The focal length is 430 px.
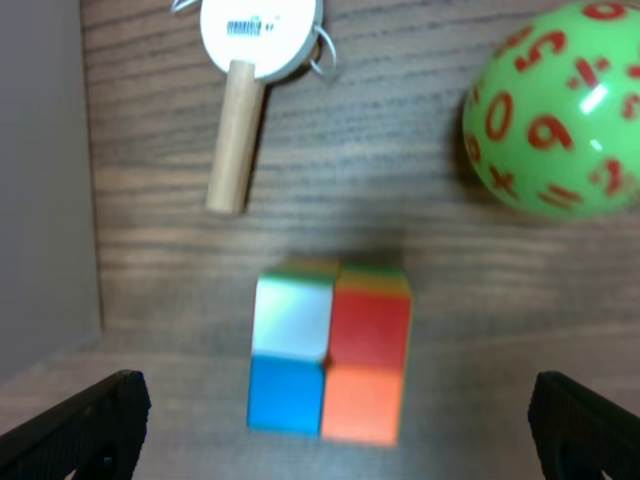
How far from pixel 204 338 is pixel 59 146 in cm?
9.7

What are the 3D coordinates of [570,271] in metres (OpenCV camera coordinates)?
(0.103, 0.013, 0.174)

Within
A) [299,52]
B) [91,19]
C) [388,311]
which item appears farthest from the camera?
[91,19]

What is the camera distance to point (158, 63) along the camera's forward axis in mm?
183

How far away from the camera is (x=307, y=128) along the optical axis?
0.589 feet

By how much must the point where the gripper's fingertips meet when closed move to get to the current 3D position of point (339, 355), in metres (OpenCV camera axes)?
(0.004, 0.002, 0.040)

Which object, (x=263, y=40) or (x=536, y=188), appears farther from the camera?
(x=263, y=40)

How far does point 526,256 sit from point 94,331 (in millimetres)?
188

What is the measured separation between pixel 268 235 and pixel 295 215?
0.01 meters

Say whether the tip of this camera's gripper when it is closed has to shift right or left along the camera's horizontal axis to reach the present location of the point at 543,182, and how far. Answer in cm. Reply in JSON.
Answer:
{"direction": "right", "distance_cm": 6.2}

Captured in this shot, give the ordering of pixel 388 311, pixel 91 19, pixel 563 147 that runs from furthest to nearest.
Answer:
pixel 91 19 → pixel 388 311 → pixel 563 147

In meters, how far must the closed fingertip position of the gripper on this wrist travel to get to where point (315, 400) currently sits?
0.05

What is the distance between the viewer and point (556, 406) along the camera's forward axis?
82 mm

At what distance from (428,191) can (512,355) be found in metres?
0.08

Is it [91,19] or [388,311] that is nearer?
[388,311]

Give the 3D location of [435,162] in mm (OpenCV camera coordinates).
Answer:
(47, -32, 175)

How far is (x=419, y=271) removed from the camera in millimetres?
180

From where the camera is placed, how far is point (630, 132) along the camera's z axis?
0.346 ft

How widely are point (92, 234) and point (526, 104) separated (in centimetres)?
17.7

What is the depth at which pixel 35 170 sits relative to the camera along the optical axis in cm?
15.7

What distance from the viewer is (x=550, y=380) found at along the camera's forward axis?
3.39 inches

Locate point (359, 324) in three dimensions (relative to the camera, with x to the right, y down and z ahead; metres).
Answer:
(0.012, 0.026, 0.134)

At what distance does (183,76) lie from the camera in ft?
0.60

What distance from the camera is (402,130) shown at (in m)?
0.17

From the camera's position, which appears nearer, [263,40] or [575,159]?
[575,159]

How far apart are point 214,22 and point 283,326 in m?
0.12

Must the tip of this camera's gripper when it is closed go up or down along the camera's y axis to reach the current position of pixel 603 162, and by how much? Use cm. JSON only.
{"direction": "up", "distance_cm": 5.5}
